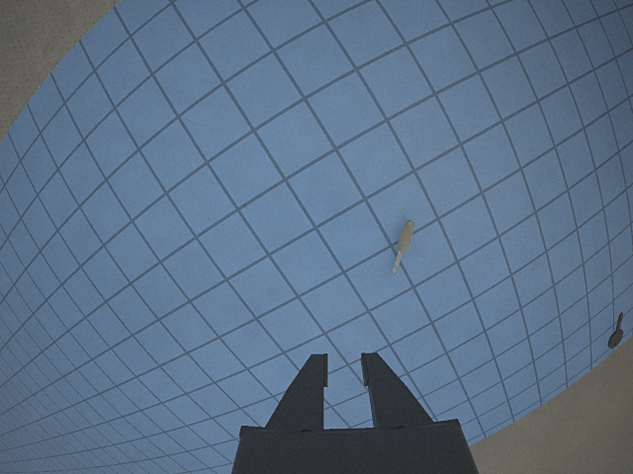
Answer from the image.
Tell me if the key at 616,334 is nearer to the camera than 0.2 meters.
No
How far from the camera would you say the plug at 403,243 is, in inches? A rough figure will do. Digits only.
9
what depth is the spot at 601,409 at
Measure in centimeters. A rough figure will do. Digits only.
37
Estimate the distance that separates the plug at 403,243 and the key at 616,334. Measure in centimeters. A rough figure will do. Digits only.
31
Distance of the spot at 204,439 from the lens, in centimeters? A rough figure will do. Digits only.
30
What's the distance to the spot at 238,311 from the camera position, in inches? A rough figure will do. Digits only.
10
